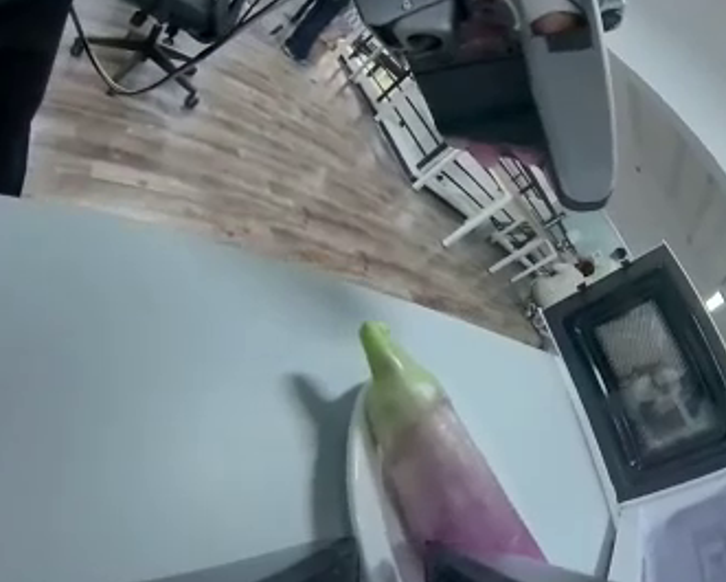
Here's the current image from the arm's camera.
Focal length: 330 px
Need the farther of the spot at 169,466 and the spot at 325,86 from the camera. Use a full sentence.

Of the spot at 169,466 and the spot at 325,86, the camera is farther from the spot at 325,86.

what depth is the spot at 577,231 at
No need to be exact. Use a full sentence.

The camera is separated from the spot at 577,231 by 4.2 m.

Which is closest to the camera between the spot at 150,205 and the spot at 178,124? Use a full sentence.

Of the spot at 150,205 and the spot at 178,124, the lower depth value goes to the spot at 150,205.

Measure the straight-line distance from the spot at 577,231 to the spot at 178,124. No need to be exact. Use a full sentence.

The direct distance between the spot at 577,231 and the spot at 178,124 works out to 4.7 m.

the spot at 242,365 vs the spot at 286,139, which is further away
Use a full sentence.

As for the spot at 242,365 and the spot at 286,139, the farther away is the spot at 286,139.

